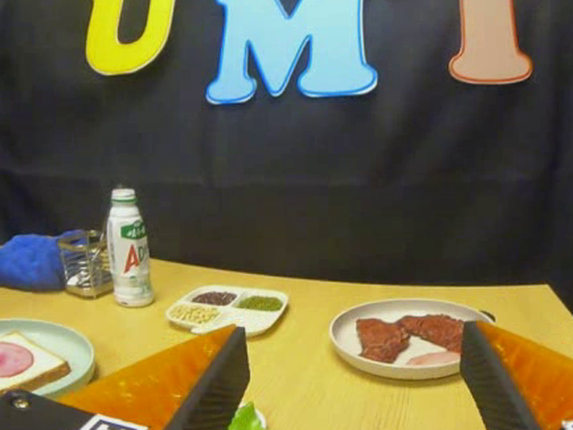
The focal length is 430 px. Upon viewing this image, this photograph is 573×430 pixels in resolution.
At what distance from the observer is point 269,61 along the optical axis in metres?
0.65

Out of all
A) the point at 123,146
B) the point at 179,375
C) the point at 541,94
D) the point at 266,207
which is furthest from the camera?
the point at 123,146

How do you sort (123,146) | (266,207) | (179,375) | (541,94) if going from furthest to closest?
1. (123,146)
2. (266,207)
3. (541,94)
4. (179,375)

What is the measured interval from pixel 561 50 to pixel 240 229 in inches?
23.54

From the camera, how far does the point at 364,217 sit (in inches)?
25.02

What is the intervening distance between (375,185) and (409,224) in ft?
0.27

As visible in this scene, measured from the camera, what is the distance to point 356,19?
58.3 cm

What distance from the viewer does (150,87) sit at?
29.52 inches

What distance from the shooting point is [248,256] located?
0.71 m

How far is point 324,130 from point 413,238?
0.23m

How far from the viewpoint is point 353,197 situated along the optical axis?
2.087ft

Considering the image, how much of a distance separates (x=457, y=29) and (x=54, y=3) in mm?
938

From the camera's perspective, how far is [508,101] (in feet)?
1.74

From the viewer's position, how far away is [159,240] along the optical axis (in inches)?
30.67

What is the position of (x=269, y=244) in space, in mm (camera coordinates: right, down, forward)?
(-29, 54, 696)

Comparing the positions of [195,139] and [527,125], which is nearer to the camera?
[527,125]

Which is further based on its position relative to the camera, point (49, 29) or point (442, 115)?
point (49, 29)

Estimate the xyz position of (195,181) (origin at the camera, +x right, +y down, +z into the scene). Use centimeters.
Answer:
(-15.7, -6.1, 73.0)

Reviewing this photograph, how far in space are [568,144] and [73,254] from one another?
0.72m

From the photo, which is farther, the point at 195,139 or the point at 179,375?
the point at 195,139

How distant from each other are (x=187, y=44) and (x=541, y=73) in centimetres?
59.7

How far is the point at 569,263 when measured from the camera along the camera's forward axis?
1.782 feet

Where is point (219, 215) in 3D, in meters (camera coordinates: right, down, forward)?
(-0.113, 0.002, 0.721)
